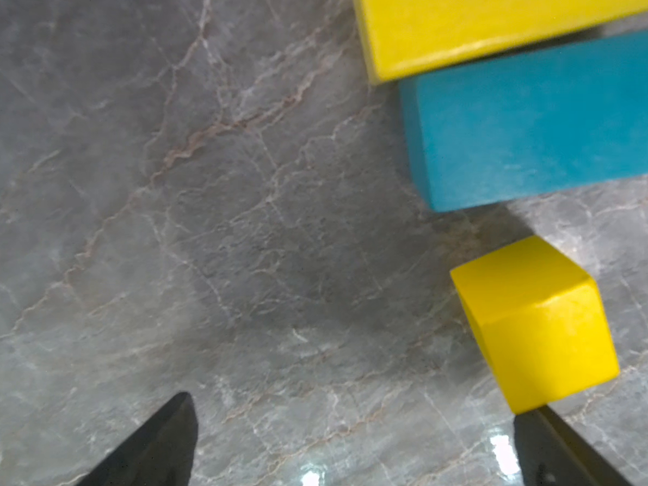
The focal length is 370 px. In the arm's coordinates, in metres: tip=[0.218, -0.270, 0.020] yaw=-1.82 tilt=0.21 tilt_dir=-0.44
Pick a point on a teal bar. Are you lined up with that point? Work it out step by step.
Teal bar: at (555, 117)
Where the gripper would land: (350, 379)
Error right in the image ≈ 0.035 m
Error up in the image ≈ 0.071 m
Image right, in the arm's axes = (cos(yaw), sin(yaw)) = (cos(-1.82), sin(-1.82)) = (-0.247, -0.969)
Image up, in the arm's axes = (-sin(yaw), cos(yaw)) = (0.969, -0.247)
Move = error right × image right + error up × image up = 0.035 × (-0.247, -0.969) + 0.071 × (0.969, -0.247) = (0.060, -0.051) m
New position = tip + move = (0.218, -0.270) + (0.060, -0.051) = (0.278, -0.321) m
Distance to move = √(0.060² + (-0.051)²) = 0.079 m
Lined up (within 0.02 m)? 0.079 ≥ 0.02, so no
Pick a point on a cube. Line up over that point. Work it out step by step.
Cube: at (537, 325)
Where the gripper would land: (350, 379)
Error right in the image ≈ 0.038 m
Error up in the image ≈ 0.031 m
Image right, in the arm's axes = (cos(yaw), sin(yaw)) = (cos(-1.82), sin(-1.82)) = (-0.247, -0.969)
Image up, in the arm's axes = (-sin(yaw), cos(yaw)) = (0.969, -0.247)
Move = error right × image right + error up × image up = 0.038 × (-0.247, -0.969) + 0.031 × (0.969, -0.247) = (0.021, -0.044) m
New position = tip + move = (0.218, -0.270) + (0.021, -0.044) = (0.239, -0.314) m
Distance to move = √(0.021² + (-0.044)²) = 0.049 m
Lined up already (within 0.02 m)? 0.049 ≥ 0.02, so no
